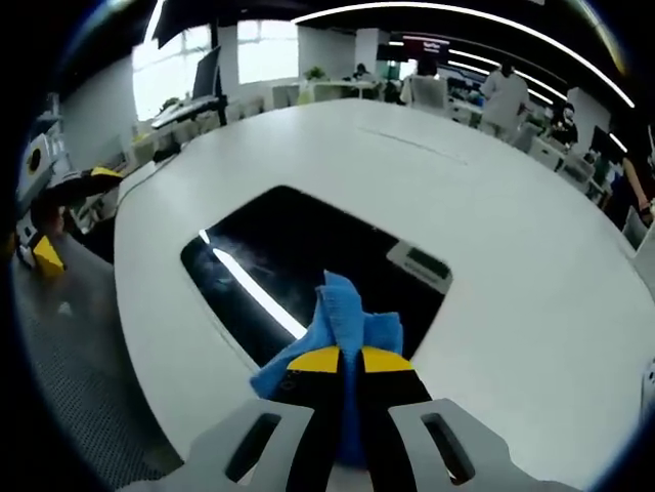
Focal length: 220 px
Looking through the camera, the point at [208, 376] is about 113 millimeters away.
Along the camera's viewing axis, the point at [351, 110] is 698 millimeters out.
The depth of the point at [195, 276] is 165 millimeters.
